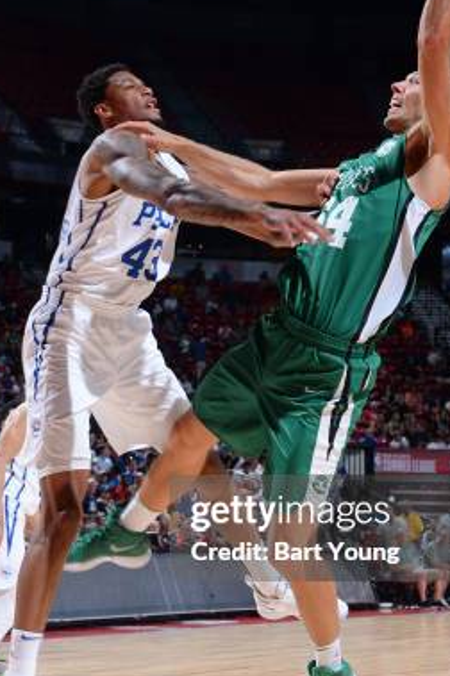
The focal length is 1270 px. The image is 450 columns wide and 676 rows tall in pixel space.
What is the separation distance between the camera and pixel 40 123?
2352cm

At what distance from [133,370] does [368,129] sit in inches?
846

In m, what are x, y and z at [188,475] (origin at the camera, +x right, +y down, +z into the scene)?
(-0.13, 0.48, 4.47)

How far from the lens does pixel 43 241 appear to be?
23219 mm

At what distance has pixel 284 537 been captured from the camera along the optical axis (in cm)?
391

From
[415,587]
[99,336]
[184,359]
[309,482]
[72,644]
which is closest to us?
[309,482]

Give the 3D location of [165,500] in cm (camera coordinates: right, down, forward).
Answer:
(-21, 57, 450)

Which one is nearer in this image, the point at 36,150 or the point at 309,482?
the point at 309,482

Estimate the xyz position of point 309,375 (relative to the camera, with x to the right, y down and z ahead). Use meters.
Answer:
(0.27, 0.12, 4.07)

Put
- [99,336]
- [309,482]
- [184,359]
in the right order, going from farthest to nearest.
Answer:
[184,359]
[99,336]
[309,482]

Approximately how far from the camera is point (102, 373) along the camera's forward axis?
476cm

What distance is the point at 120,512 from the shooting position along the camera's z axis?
475cm

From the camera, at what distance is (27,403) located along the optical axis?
188 inches

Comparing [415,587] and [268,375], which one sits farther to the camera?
[415,587]

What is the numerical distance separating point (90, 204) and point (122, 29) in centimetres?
2166

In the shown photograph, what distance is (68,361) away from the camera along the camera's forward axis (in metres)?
4.64

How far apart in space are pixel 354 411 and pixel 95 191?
127cm

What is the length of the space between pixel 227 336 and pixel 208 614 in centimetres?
771

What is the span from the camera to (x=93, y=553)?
4824mm

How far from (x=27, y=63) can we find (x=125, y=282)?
20.8 metres

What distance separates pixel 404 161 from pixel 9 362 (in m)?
13.7

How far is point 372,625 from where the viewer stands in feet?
41.8
